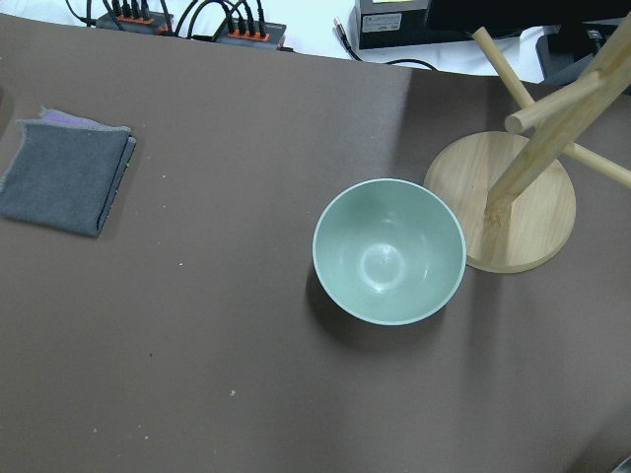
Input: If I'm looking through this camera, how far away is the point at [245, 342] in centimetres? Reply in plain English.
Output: I'd estimate 44.3cm.
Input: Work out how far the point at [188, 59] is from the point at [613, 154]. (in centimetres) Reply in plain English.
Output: Somewhere around 48.8cm.
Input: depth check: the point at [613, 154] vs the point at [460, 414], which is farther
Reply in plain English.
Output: The point at [613, 154] is further.
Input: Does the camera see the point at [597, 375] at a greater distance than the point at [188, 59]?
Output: No.
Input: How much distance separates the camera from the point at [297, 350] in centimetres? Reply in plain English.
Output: Estimated at 43.8cm.
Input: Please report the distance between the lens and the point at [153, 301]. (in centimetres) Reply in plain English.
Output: Estimated at 46.1cm.
